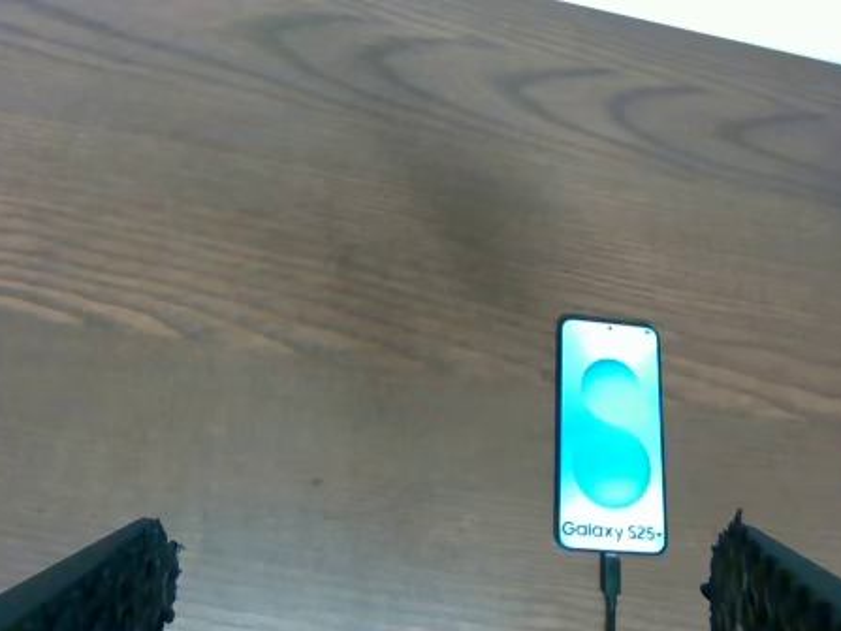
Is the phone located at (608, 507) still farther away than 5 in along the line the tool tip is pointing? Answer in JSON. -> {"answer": true}
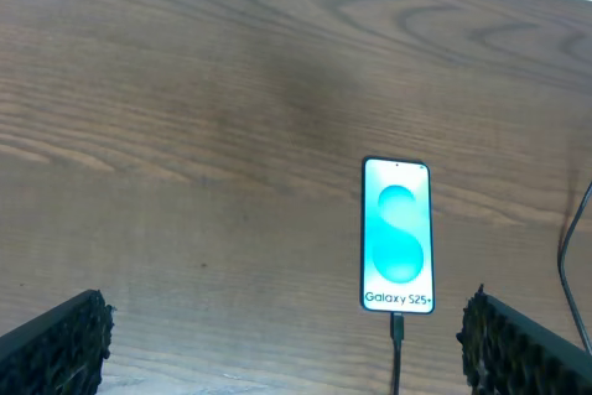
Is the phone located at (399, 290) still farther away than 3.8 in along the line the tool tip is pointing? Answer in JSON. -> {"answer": true}
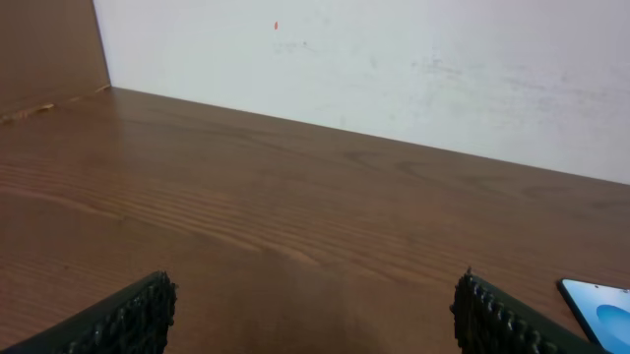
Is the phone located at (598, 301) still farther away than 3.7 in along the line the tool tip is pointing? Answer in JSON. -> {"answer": true}
